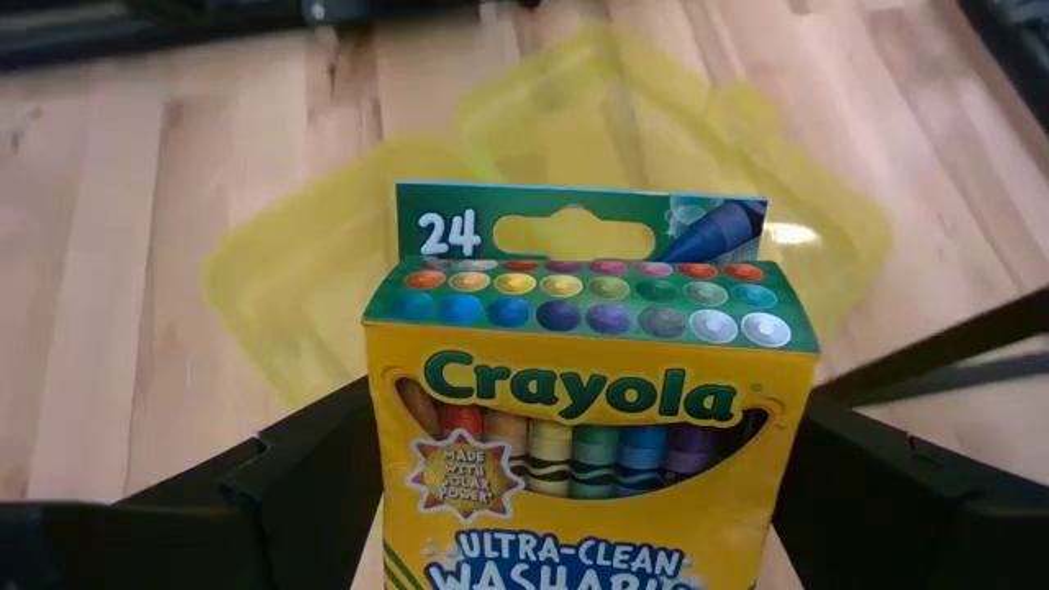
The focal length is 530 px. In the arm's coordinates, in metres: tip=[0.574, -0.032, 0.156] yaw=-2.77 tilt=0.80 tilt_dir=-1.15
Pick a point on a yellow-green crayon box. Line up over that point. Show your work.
Yellow-green crayon box: pixel (582, 394)
Where the gripper would land: (582, 385)
Offset right in the picture ≈ -0.001 m
Offset up in the picture ≈ -0.010 m
Picture right, in the arm's axes = (cos(yaw), sin(yaw)) = (cos(-2.77), sin(-2.77)) = (-0.932, -0.363)
Picture up, in the arm's axes = (-sin(yaw), cos(yaw)) = (0.363, -0.932)
Move = offset right * picture right + offset up * picture up = -0.001 * (-0.932, -0.363) + (-0.010) * (0.363, -0.932) = (-0.003, 0.010) m
New position = tip + move = (0.574, -0.032) + (-0.003, 0.010) = (0.571, -0.022) m
Length of the move = sqrt((-0.003)^2 + 0.010^2) = 0.010 m
Lined up to begin with (within 0.02 m)? 0.010 < 0.02, so yes
